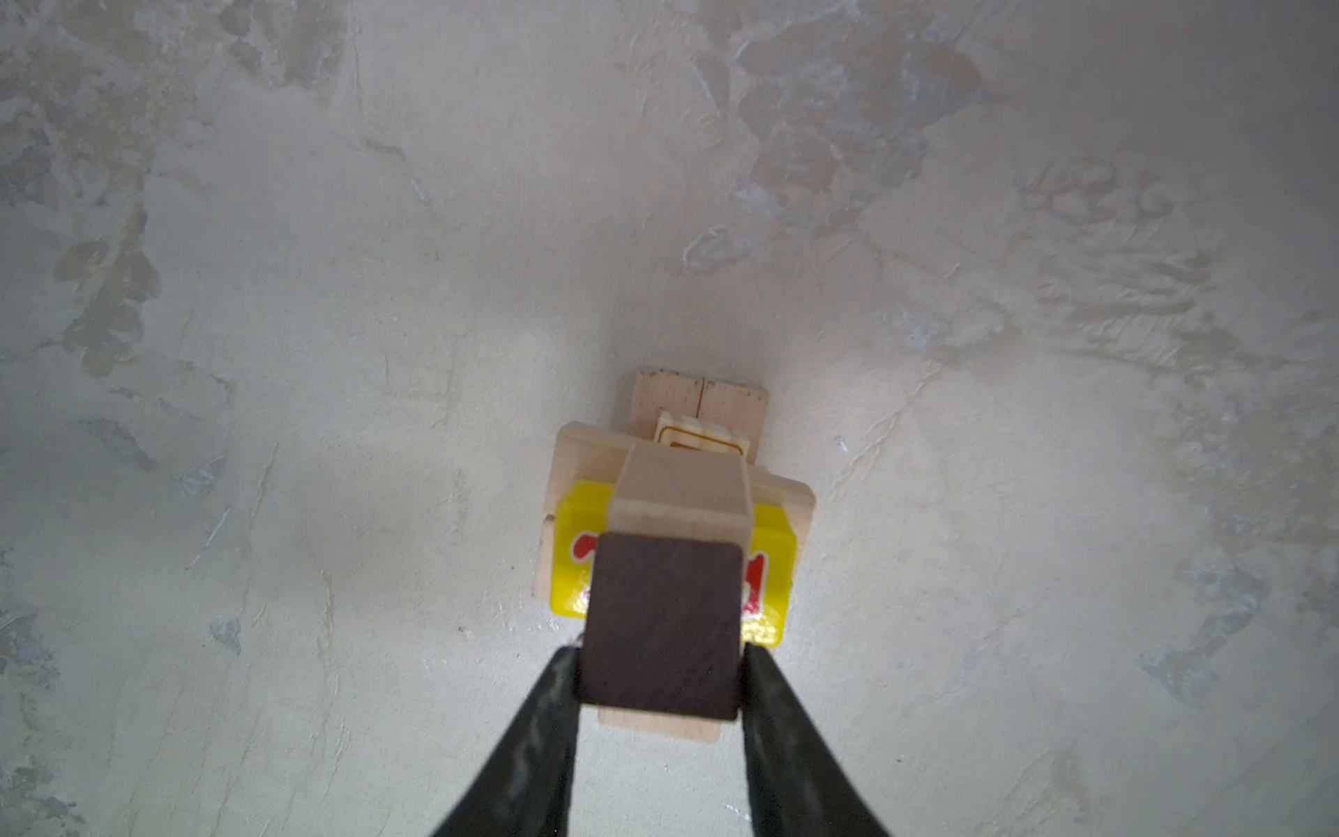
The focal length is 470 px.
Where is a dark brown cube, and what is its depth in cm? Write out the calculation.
Position in the image: (662, 614)
Opposite edges: (586, 618), (740, 632)
Size in the image = sqrt((740 - 586)^2 + (632 - 618)^2) = 155 px
Actual size: about 2.9 cm
Depth = focal length * actual size / size in the image = 470 * 2.9 / 155 = 8.8 cm
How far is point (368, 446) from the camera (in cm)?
20.2
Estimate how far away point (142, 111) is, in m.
0.186
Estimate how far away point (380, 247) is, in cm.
18.8
